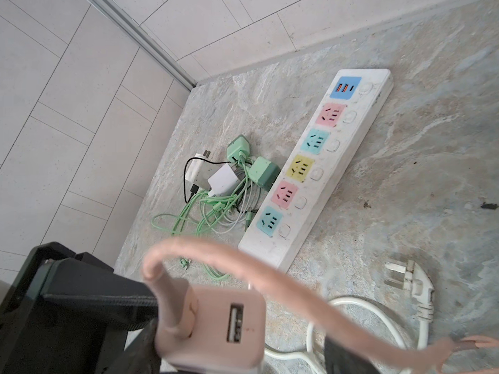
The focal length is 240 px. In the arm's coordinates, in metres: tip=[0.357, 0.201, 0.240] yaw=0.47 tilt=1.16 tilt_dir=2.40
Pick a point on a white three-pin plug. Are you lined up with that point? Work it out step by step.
White three-pin plug: at (412, 281)
Spot straight below the gripper: (238, 337)
Gap right in the picture ≈ 0.053 m
Gap up in the picture ≈ 0.051 m
Picture right, in the arm's axes = (cos(yaw), sin(yaw)) = (cos(0.47), sin(0.47)) = (0.892, 0.453)
Picture up, in the arm's axes = (-sin(yaw), cos(yaw)) = (-0.453, 0.892)
Move = gap right × picture right + gap up × picture up = 0.053 × (0.892, 0.453) + 0.051 × (-0.453, 0.892) = (0.024, 0.070) m
Goal = tip + move = (0.357, 0.201) + (0.024, 0.070) = (0.381, 0.271) m
Distance to move = √(0.024² + 0.070²) = 0.074 m
Lined up (within 0.02 m)? 0.074 ≥ 0.02, so no
